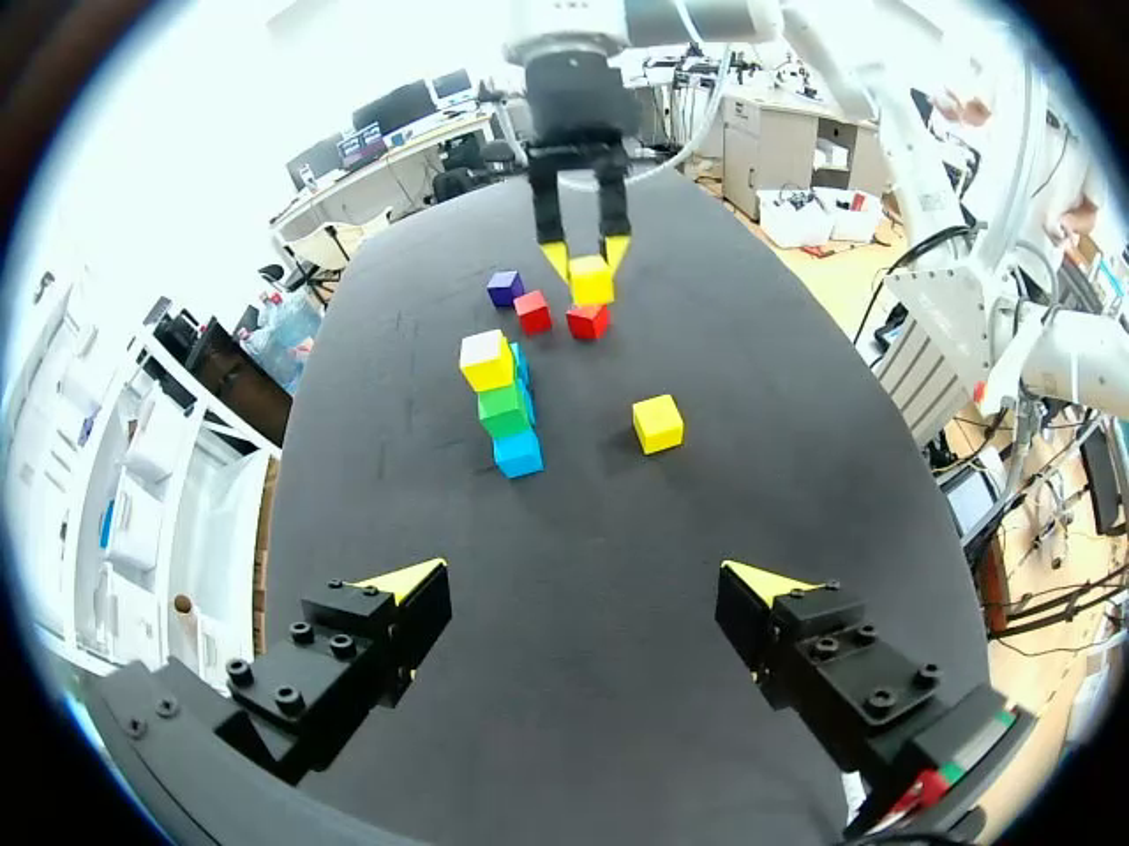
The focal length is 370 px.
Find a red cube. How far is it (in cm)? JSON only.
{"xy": [531, 307], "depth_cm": 35.9}
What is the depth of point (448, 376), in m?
0.37
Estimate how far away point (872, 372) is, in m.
0.29
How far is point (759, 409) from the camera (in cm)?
29.3
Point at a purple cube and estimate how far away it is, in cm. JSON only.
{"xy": [503, 286], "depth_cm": 38.8}
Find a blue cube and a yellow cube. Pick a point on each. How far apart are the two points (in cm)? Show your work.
Blue cube: at (519, 450), depth ≈ 27.6 cm
Yellow cube: at (657, 418), depth ≈ 27.4 cm
Gap in the image plane ≈ 10.5 cm
Depth gap = 27.6 − 27.4 = 0.2 cm
Distance = √(gap in the image plane² + depth gap²) = √(10.5² + 0.2²) = 10.5 cm
